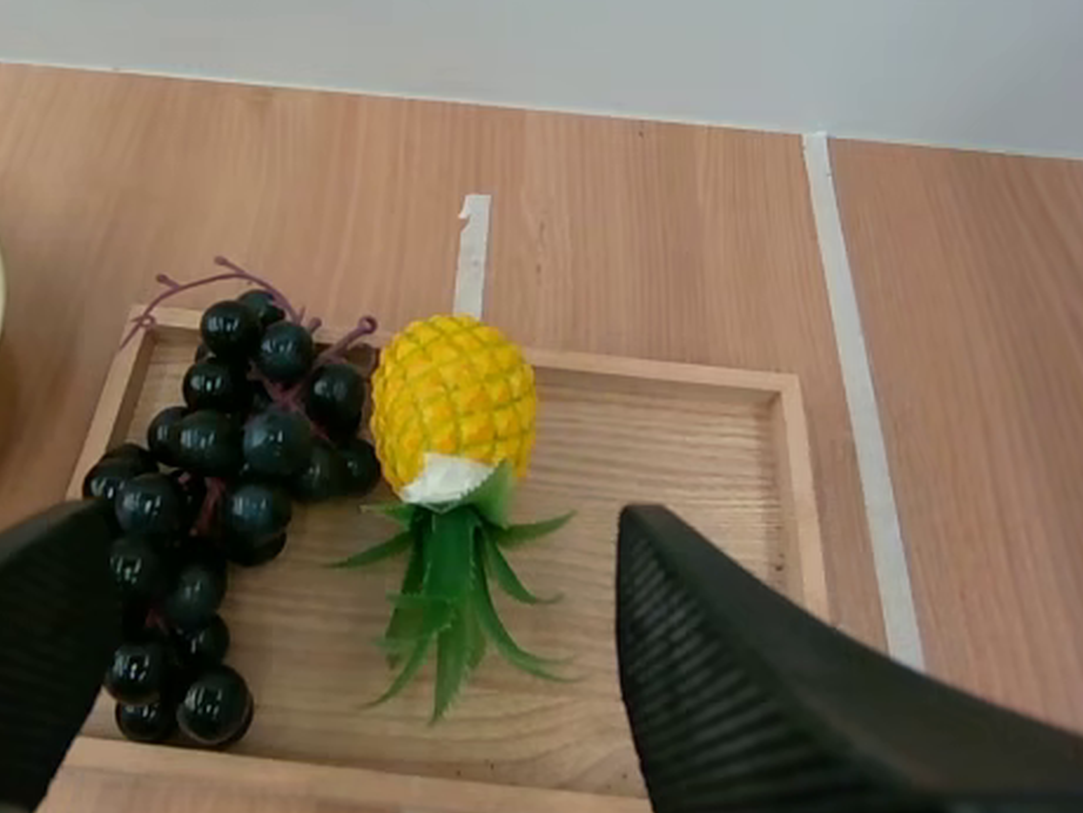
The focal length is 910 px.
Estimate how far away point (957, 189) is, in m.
0.44
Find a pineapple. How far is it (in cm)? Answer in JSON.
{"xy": [454, 421], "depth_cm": 28.8}
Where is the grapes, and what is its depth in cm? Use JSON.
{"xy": [207, 466], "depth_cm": 28.8}
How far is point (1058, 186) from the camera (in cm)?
44.3
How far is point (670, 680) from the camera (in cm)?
9.3
